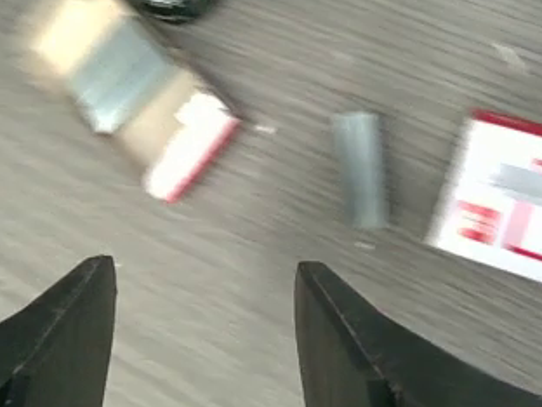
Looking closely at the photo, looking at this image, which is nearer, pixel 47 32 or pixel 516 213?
pixel 516 213

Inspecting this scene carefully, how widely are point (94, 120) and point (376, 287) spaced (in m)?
0.111

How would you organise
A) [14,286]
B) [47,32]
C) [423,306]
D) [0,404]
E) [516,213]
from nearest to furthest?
[0,404] < [516,213] < [423,306] < [47,32] < [14,286]

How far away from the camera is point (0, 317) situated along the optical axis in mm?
269

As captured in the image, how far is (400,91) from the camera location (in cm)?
21.2

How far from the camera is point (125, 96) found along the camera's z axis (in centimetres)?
23.2

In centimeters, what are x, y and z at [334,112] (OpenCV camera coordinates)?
(2.0, -2.9, 21.8)

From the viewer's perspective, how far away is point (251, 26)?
8.79 inches

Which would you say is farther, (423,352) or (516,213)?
(516,213)

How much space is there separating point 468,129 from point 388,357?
130 mm

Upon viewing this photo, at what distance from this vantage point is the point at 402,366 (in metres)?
0.089

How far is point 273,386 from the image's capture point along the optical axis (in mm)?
236

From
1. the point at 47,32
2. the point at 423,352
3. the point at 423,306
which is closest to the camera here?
the point at 423,352

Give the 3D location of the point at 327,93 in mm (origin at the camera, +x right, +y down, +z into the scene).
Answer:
(17, -35, 218)

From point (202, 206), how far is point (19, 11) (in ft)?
0.338

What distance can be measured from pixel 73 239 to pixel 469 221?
142mm

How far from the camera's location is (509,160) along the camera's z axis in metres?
0.194

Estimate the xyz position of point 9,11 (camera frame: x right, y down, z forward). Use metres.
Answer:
(-0.100, -0.073, 0.251)

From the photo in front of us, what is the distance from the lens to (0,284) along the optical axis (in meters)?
0.268

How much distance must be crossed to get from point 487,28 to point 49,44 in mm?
147

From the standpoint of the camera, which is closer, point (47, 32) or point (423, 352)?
point (423, 352)

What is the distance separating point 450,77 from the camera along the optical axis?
207 millimetres

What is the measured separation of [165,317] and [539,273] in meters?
0.125
